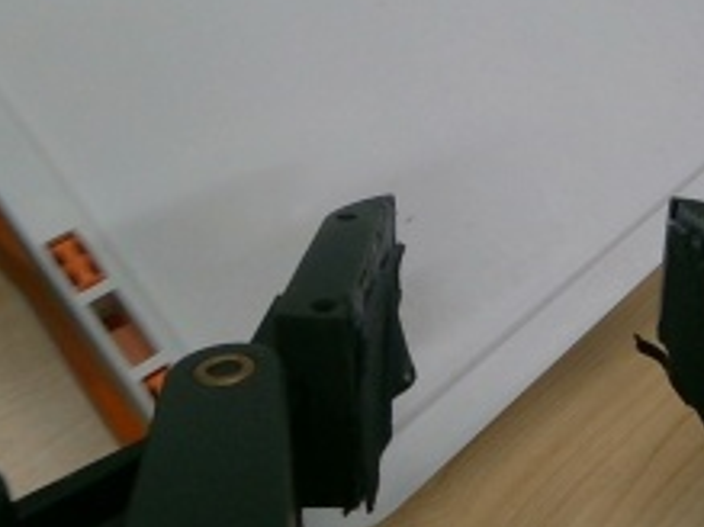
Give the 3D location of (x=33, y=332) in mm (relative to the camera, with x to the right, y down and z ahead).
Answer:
(-116, 25, 279)

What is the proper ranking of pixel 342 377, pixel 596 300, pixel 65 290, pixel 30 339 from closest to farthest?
pixel 342 377, pixel 65 290, pixel 596 300, pixel 30 339

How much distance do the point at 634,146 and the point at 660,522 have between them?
0.22 metres

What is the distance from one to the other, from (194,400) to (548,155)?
105 millimetres

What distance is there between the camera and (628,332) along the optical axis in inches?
13.15

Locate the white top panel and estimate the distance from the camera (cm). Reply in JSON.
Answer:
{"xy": [345, 53], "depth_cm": 14.9}

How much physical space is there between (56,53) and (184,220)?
1.54 inches

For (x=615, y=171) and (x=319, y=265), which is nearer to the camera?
(x=319, y=265)

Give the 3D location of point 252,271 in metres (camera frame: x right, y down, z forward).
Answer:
(-0.017, 0.001, 0.126)

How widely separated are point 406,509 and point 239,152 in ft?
0.64

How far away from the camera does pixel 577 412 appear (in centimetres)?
31.1

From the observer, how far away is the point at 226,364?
0.08 m

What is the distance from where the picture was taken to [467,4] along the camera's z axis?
0.16 metres

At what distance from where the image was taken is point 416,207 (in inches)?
5.44

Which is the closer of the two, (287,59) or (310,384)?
(310,384)

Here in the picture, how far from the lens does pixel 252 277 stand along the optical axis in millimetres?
125

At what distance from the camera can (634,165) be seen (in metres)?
0.15

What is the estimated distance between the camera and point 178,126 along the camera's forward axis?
0.13 meters
